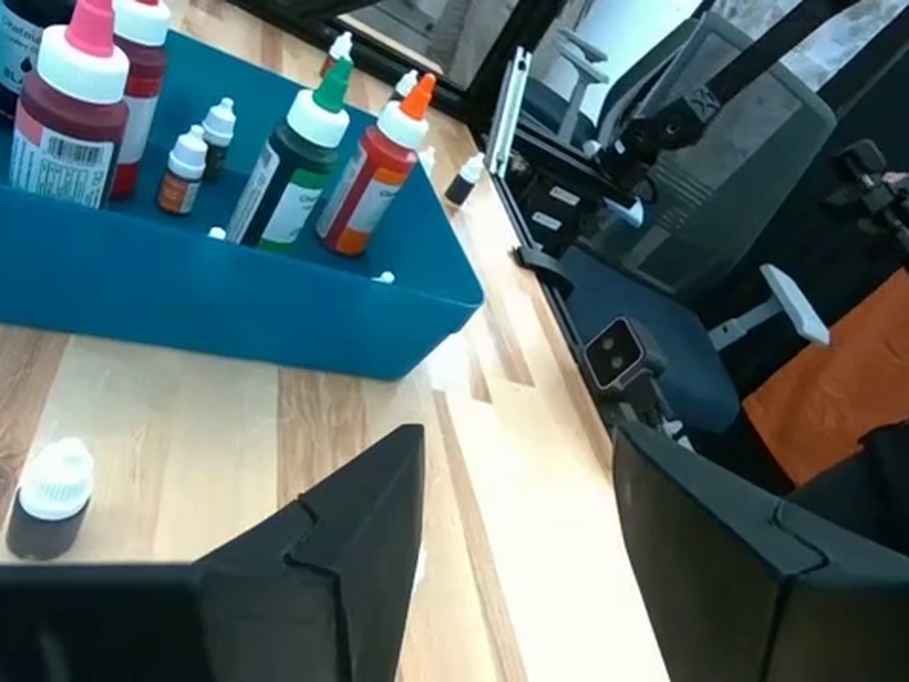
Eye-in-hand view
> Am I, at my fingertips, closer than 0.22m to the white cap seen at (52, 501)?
Yes
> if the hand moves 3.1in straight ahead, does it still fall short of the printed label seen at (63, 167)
Yes
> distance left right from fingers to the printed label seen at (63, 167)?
168mm left, more or less.
